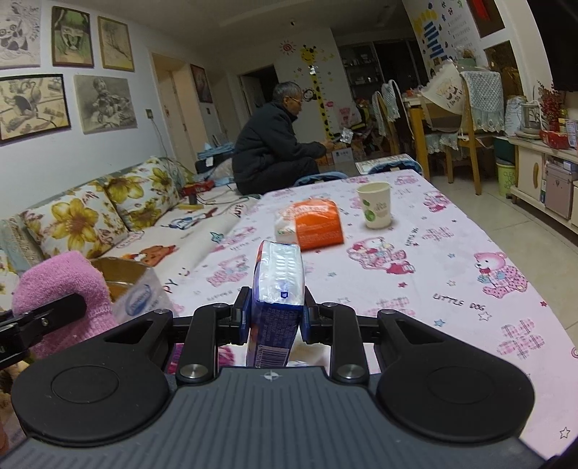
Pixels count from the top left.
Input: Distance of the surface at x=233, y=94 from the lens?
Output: 3.84m
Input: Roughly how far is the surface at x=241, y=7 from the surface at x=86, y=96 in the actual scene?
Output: 2.02m
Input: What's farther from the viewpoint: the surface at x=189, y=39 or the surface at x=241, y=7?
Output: The surface at x=189, y=39
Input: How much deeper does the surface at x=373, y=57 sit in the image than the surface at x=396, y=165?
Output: 2.71m
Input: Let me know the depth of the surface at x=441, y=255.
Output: 0.33m
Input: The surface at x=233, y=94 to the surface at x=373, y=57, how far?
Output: 2.44m
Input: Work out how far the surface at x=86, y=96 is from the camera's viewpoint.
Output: 1.24m
